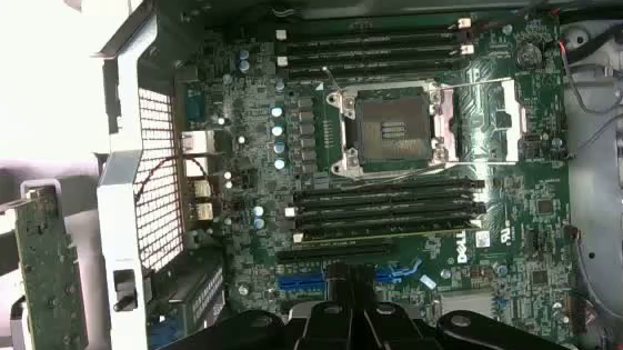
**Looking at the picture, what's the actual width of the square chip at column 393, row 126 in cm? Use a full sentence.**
The real width of the square chip at column 393, row 126 is roughly 5.7 centimetres.

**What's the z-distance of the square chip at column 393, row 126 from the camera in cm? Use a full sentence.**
The square chip at column 393, row 126 has a depth from the camera of 35.2 centimetres.

